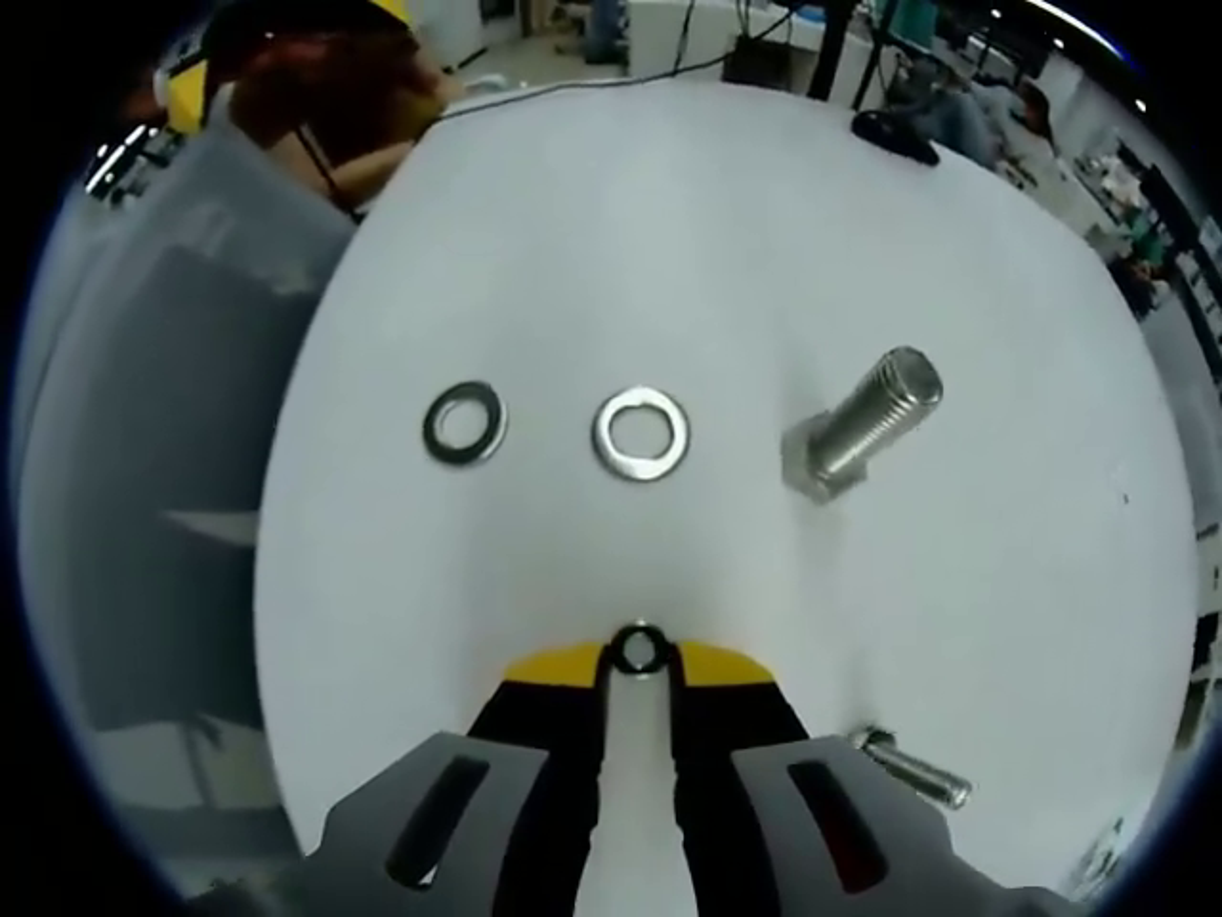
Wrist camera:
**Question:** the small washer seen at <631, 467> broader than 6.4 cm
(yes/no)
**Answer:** No

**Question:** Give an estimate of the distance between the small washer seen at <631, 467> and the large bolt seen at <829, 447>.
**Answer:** 6.6 cm

